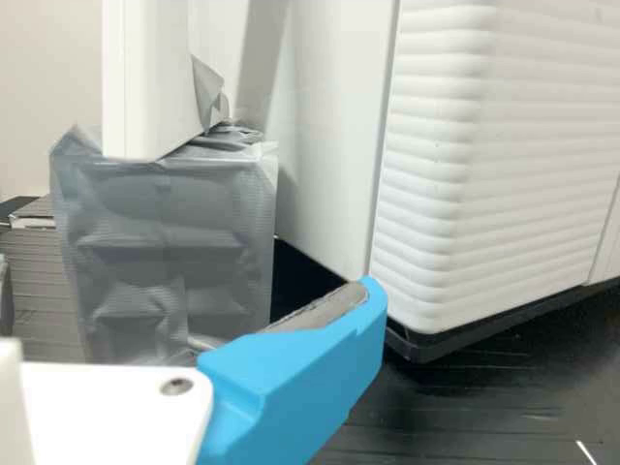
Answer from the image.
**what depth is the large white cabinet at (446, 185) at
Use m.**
Its depth is about 0.165 meters.

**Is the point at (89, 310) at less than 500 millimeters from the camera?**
yes

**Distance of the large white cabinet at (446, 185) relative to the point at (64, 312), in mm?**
The distance is about 247 millimeters.

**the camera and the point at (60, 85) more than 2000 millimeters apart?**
no

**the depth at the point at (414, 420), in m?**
I'd say 0.194 meters.

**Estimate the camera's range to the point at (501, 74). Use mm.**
The depth is 154 millimeters.

